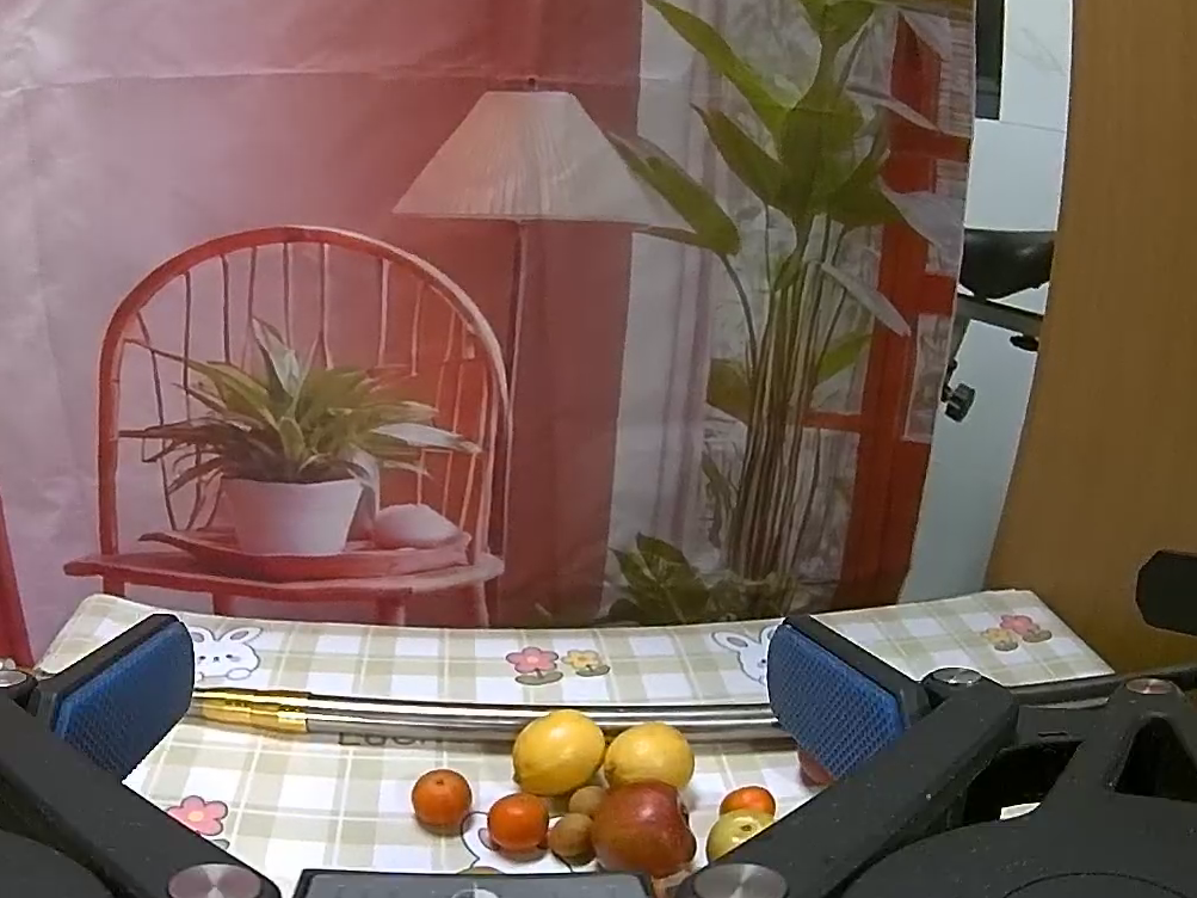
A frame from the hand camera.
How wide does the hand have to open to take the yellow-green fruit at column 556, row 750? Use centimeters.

6.2 cm

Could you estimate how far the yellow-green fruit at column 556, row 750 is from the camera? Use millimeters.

538 mm

